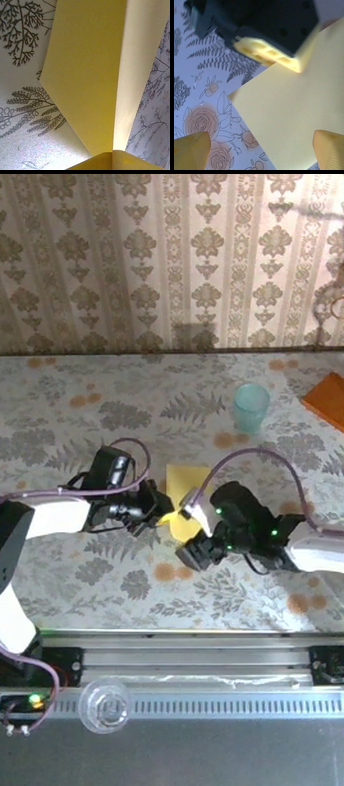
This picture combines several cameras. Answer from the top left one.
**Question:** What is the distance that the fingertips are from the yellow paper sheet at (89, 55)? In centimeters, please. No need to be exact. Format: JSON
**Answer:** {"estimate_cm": 5}

